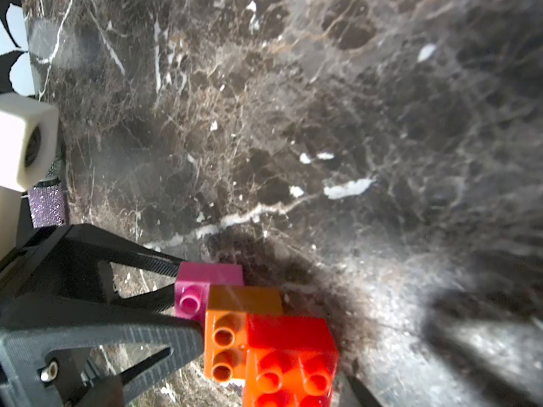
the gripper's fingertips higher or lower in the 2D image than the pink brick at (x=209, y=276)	lower
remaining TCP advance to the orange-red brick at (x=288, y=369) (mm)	15
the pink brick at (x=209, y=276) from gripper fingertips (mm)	61
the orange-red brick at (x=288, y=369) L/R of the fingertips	right
